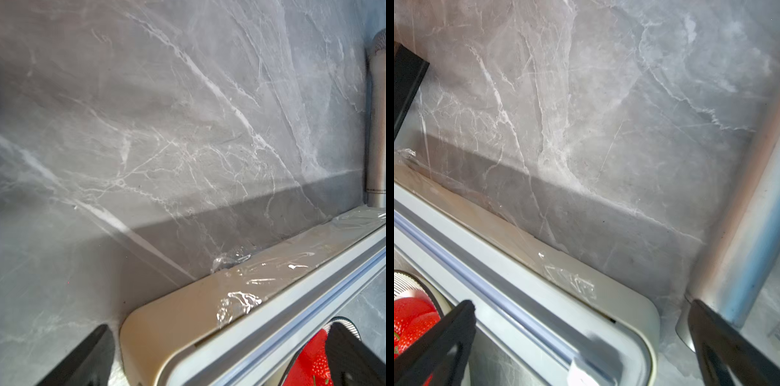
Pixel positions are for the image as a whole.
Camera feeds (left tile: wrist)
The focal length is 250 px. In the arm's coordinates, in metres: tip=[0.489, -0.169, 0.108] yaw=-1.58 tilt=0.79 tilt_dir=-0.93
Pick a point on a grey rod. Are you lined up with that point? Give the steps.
Grey rod: at (382, 132)
Going straight down, the gripper lands at: (137, 274)
Gap right in the image: about 0.346 m
Gap up in the image: about 0.128 m
Image right, in the arm's axes = (cos(yaw), sin(yaw)) = (cos(-1.58), sin(-1.58)) = (-0.009, -1.000)
Image up, in the arm's axes = (-sin(yaw), cos(yaw)) = (1.000, -0.009)
Move = gap right * image right + gap up * image up = 0.346 * (-0.009, -1.000) + 0.128 * (1.000, -0.009) = (0.125, -0.347) m
New position = tip + move = (0.489, -0.169) + (0.125, -0.347) = (0.614, -0.516) m
Length of the move = sqrt(0.125^2 + (-0.347)^2) = 0.369 m
Lined up (within 0.02 m)? 0.369 >= 0.02, so no
